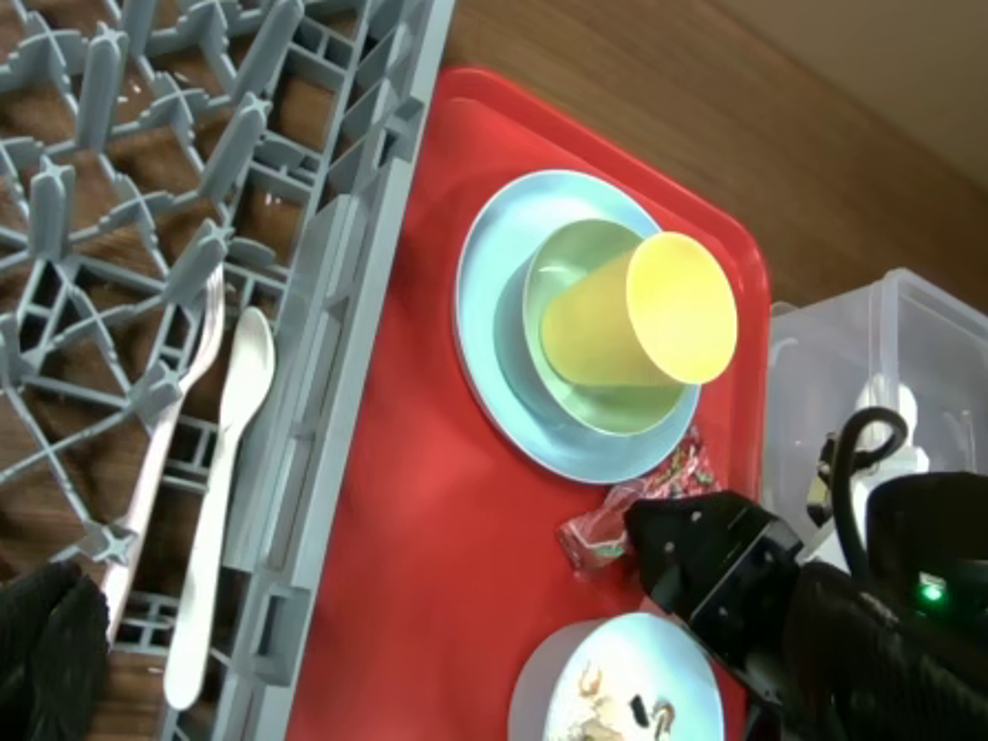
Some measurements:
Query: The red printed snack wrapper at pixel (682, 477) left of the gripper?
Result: no
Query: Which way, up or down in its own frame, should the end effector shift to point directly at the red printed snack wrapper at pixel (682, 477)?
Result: down
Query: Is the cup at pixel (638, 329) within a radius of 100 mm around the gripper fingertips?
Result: no
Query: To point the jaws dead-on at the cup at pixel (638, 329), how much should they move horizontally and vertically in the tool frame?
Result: 90 mm right, 68 mm down
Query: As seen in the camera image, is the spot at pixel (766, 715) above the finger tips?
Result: no
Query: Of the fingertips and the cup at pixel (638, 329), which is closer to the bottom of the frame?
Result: the fingertips
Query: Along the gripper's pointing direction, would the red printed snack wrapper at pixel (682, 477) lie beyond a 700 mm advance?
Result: no
